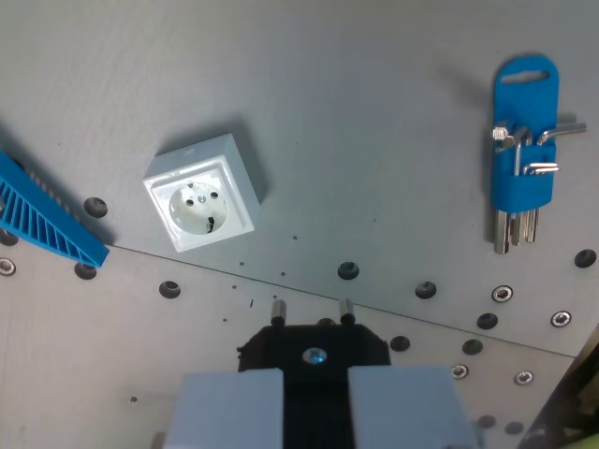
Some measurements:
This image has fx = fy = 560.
Where in the image do you see a blue rack, and how far from the camera (in mm)? It may not be in the frame, in which case answer missing. -> (47, 215), 415 mm
Locate any hex keys and estimate the distance from the camera (mm). It may not be in the frame, in which case answer missing. -> (522, 154), 407 mm
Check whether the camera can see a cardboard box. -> No
If you stretched a string from the spot at (72, 214) straight to the spot at (153, 244), how long would it be? Answer in a sentence. -> The real-world distance between the spot at (72, 214) and the spot at (153, 244) is approximately 65 mm.
which is nearer, the socket at pixel (202, 194) or the spot at (215, 285)
Answer in a sentence. It may not be in the frame, in which case answer missing. -> In the comparison between the socket at pixel (202, 194) and the spot at (215, 285), the closer to the camera is the socket at pixel (202, 194).
Find the table. Give the pixel, then the depth in mm. It may not be in the frame, in which case answer missing. -> (374, 94), 407 mm
